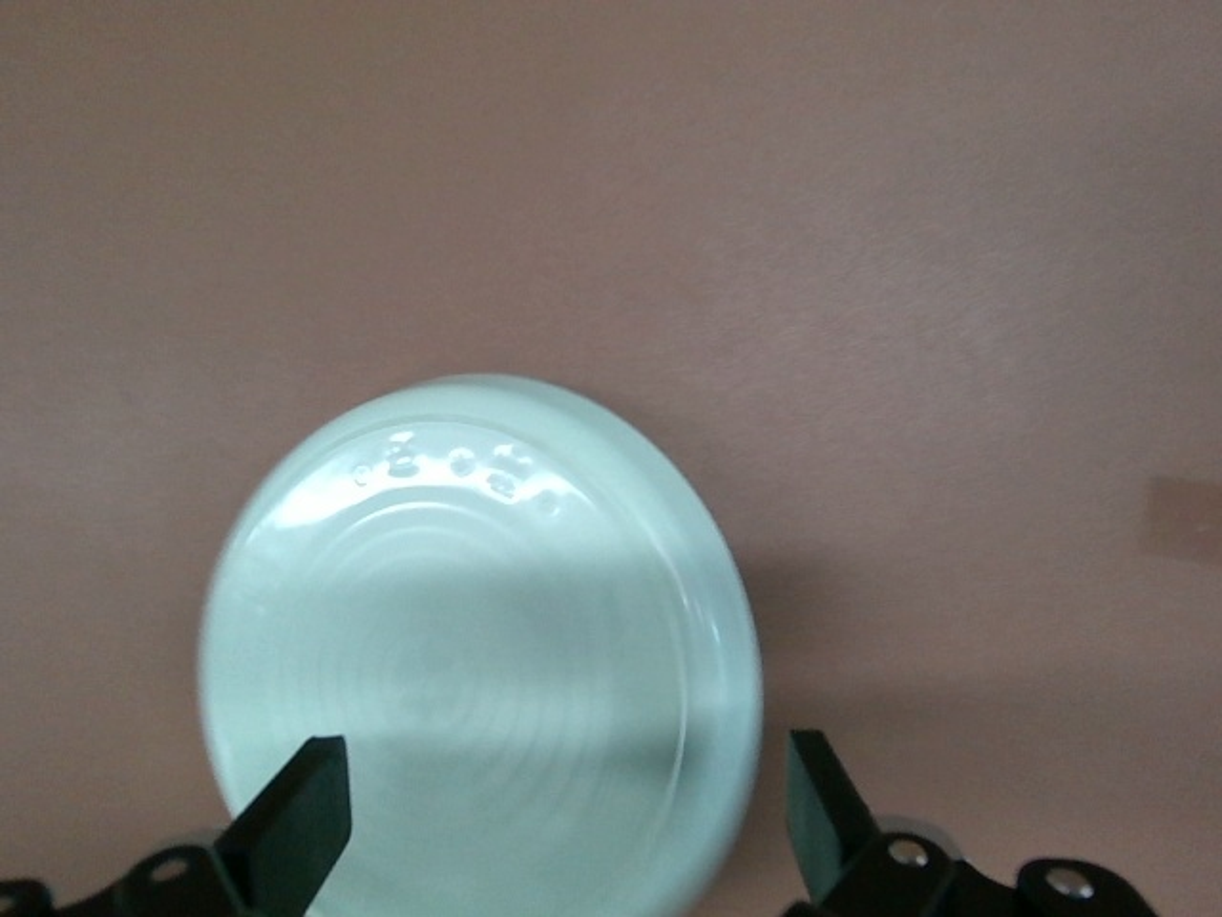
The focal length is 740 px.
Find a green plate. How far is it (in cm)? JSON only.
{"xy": [480, 629], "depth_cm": 21.9}
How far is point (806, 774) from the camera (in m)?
0.13
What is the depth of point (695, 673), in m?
0.21
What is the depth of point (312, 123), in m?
0.25
